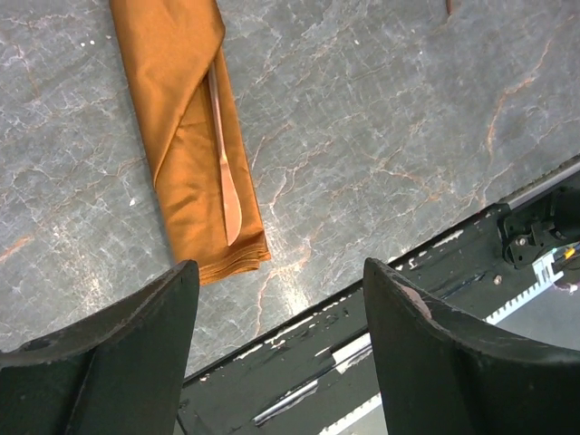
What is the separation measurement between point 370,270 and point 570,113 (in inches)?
20.89

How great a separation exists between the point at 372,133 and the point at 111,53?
9.94 inches

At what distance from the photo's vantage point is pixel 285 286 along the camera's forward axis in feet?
1.24

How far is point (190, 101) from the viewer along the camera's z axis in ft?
1.04

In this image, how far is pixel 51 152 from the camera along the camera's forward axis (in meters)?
0.30

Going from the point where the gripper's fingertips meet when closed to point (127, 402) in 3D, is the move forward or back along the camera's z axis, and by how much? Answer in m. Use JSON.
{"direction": "back", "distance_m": 0.069}

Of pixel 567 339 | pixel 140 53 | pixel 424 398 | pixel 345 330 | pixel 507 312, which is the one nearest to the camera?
pixel 424 398

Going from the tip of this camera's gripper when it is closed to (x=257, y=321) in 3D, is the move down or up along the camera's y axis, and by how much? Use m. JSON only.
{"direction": "down", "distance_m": 0.079}

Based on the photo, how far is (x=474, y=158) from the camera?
1.503ft

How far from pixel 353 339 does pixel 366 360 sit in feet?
0.09

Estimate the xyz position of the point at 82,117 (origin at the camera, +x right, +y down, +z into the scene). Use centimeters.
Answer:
(-16.7, -8.0, 31.0)

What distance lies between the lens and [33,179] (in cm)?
29.9

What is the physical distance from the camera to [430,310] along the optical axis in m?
0.09

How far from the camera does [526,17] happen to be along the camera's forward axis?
18.91 inches

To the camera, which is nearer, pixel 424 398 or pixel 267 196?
pixel 424 398

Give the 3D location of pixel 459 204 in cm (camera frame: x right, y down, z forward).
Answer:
(19.5, -1.5, 45.2)

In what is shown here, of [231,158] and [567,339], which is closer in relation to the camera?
[231,158]

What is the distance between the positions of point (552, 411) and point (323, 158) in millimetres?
349

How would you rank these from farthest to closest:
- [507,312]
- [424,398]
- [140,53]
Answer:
[507,312], [140,53], [424,398]

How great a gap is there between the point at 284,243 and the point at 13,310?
22.8 cm

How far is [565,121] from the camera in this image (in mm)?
512

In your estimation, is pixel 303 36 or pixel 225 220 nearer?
pixel 225 220

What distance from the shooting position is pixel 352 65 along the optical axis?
1.299ft

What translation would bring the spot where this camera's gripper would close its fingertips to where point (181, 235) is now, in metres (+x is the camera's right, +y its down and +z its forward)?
(-0.085, -0.005, 0.171)

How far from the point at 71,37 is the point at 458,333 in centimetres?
34.9

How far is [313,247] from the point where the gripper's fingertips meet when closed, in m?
0.24

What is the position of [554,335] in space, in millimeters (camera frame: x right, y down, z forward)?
(346, 155, 513)
